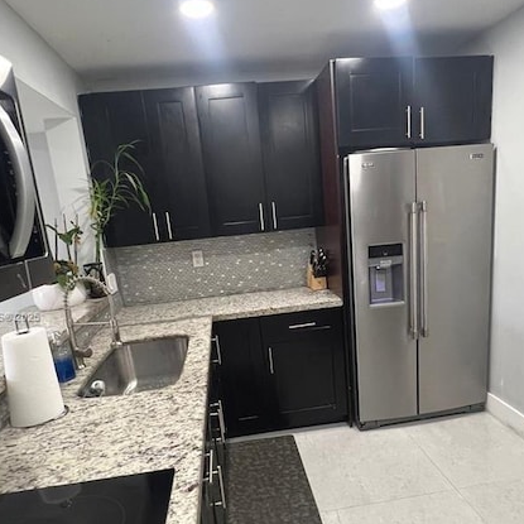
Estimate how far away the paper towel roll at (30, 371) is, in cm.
126.3
